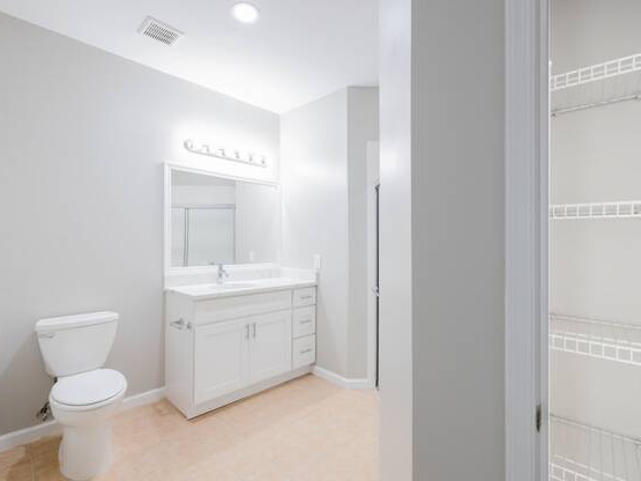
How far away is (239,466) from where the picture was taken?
1.81 m

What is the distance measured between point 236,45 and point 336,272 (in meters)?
1.99

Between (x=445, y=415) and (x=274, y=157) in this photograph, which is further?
(x=274, y=157)

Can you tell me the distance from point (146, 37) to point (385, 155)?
2060 millimetres

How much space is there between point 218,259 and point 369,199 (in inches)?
60.0

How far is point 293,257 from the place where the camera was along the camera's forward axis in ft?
11.0

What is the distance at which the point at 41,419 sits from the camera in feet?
6.63

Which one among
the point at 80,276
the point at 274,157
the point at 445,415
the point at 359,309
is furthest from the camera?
the point at 274,157

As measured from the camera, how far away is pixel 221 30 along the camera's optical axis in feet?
6.93

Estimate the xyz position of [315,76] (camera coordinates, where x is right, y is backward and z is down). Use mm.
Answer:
(-43, -2720, -1415)

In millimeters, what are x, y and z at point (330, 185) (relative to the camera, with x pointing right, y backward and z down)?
(96, -2996, -524)

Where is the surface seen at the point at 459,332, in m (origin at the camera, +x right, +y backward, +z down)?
(0.37, -0.85, 0.25)

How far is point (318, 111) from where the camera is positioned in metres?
3.11

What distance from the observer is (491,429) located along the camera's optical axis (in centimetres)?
80

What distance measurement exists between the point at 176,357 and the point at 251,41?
242 cm

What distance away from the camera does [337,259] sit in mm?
2937

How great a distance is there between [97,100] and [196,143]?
2.52ft

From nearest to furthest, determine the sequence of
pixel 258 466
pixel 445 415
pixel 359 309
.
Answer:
pixel 445 415 → pixel 258 466 → pixel 359 309

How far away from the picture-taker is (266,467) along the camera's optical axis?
5.92 feet

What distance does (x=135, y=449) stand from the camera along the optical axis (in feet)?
6.35

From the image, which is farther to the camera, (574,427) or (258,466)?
(258,466)

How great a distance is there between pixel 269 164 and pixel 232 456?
262 centimetres

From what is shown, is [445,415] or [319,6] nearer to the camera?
[445,415]
